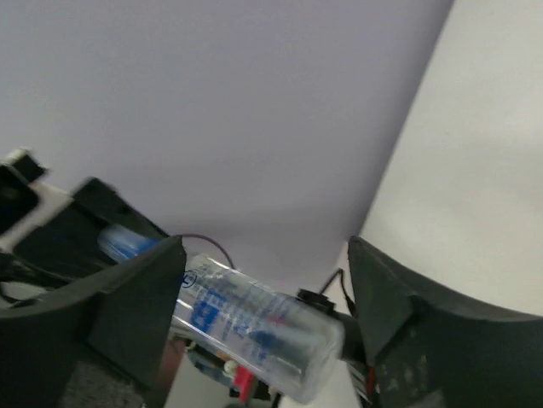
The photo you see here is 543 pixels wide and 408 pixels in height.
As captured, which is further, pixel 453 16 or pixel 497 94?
pixel 453 16

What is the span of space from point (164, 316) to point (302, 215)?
61.1 cm

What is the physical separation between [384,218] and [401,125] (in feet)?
0.72

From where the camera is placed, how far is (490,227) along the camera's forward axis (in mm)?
311

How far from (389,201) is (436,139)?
0.14m

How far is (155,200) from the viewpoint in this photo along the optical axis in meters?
0.73

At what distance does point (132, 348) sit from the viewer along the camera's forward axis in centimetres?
9.8

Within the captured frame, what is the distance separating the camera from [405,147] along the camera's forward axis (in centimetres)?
58.3

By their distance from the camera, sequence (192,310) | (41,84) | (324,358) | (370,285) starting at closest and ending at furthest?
1. (370,285)
2. (324,358)
3. (192,310)
4. (41,84)

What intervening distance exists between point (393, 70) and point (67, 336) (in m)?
0.71

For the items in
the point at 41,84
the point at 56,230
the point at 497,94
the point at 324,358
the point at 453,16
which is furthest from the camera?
the point at 41,84

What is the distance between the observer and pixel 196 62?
663mm

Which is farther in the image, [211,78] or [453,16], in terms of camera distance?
[211,78]

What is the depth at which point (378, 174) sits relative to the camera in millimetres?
697

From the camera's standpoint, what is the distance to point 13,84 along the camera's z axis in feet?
2.09

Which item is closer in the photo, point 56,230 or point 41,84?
point 56,230

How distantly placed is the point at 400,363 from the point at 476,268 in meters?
0.28

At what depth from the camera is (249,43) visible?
65.3cm

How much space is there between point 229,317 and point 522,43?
41.0cm

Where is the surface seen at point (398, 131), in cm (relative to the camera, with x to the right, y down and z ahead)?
(26.0, -14.7, 67.5)

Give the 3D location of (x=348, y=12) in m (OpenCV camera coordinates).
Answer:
(0.148, -0.369, 0.633)

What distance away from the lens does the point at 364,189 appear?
70.6cm

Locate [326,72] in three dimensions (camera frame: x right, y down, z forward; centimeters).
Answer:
(10.9, -26.0, 65.9)
